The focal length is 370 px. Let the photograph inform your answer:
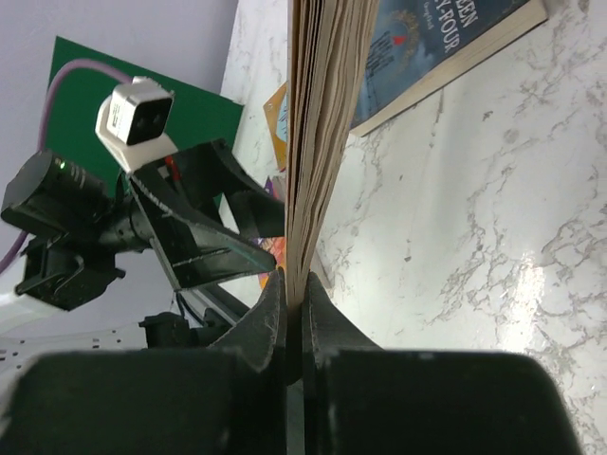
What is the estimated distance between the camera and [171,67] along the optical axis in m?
0.815

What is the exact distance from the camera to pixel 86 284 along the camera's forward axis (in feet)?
1.179

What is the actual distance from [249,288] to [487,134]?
1.421 feet

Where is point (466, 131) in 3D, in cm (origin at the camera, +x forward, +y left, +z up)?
(34.8, -15.5, 9.2)

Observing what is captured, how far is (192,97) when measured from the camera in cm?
66.8

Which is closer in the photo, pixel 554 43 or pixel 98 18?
pixel 554 43

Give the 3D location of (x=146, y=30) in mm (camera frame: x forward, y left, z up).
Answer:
(774, 327, 417)

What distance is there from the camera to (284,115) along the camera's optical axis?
0.586 metres

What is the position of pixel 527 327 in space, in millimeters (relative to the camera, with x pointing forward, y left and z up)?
(286, -176, -77)

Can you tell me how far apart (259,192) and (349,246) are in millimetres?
160

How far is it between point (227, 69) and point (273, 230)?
24.19 inches

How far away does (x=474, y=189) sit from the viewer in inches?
13.18

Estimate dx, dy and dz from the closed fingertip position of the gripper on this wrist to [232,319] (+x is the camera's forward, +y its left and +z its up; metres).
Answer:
(0.493, 0.118, -0.138)

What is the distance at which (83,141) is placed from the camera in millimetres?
596

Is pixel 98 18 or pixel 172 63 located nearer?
pixel 98 18

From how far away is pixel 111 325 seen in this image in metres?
0.838

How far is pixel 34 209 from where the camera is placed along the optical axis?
11.50 inches

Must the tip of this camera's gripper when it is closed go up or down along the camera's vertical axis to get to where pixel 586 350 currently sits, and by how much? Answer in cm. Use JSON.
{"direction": "down", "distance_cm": 6.4}

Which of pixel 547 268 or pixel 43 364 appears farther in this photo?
pixel 547 268

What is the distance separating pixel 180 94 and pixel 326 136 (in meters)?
0.627

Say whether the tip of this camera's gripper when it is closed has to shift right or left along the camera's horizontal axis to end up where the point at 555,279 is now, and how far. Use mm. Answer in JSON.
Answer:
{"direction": "right", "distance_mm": 192}

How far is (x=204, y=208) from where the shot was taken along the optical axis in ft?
1.091

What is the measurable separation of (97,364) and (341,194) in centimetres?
45.0

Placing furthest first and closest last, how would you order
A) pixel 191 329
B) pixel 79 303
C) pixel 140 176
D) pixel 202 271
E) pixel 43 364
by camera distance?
pixel 191 329
pixel 79 303
pixel 202 271
pixel 140 176
pixel 43 364

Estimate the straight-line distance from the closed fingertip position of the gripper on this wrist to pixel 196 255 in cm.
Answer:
15.8

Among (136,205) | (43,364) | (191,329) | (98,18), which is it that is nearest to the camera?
(43,364)

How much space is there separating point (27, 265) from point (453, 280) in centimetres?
41.1
